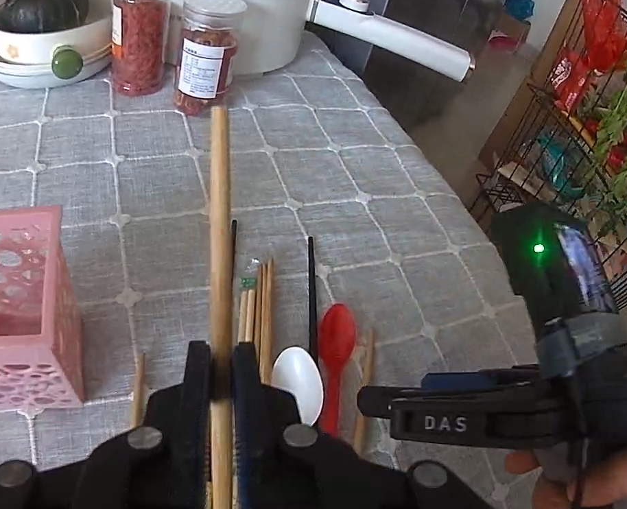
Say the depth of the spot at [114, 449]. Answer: 7.0 cm
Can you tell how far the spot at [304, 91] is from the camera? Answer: 48.1 cm
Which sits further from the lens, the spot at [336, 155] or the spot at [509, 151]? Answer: the spot at [509, 151]
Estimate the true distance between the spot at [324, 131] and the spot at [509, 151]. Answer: 40.2 cm
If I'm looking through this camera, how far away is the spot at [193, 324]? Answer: 26.9 cm
